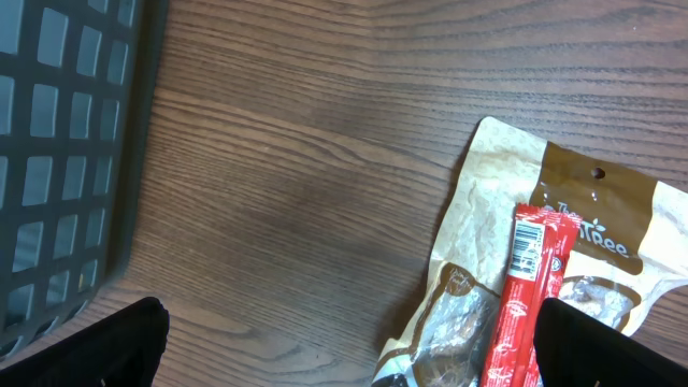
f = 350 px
How far to go forward till I'm level with the red stick pack? 10.0cm
Give the along-axis distance from the fingertip plane to the brown snack bag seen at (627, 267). 9.5cm
how much left or right till im lined up with the brown snack bag right 16.8cm
Operator question: is the red stick pack to the gripper's left in this view? Return a boolean. false
